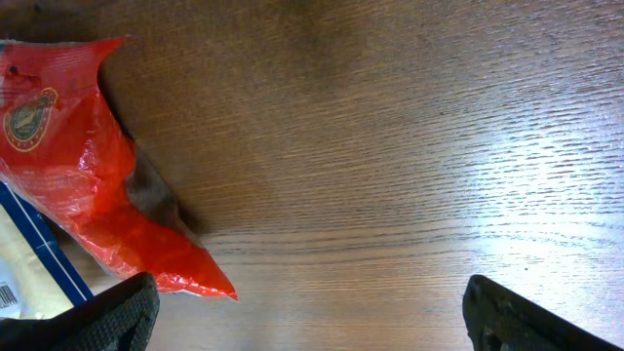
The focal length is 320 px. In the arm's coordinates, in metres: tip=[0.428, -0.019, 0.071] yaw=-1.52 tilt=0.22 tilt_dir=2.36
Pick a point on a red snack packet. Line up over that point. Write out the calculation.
Red snack packet: pixel (68, 150)
Going straight down, the gripper lands at: (335, 160)
Offset right in the picture: about -0.121 m
Offset up in the picture: about 0.011 m
Picture right, in the arm's axes = (cos(yaw), sin(yaw)) = (cos(-1.52), sin(-1.52)) = (0.051, -0.999)
Picture up, in the arm's axes = (-sin(yaw), cos(yaw)) = (0.999, 0.051)
Move = offset right * picture right + offset up * picture up = -0.121 * (0.051, -0.999) + 0.011 * (0.999, 0.051) = (0.005, 0.121) m
Goal = tip + move = (0.428, -0.019) + (0.005, 0.121) = (0.433, 0.102) m
Length of the move = sqrt(0.005^2 + 0.121^2) = 0.121 m
Already lined up (within 0.02 m)? 0.121 >= 0.02, so no
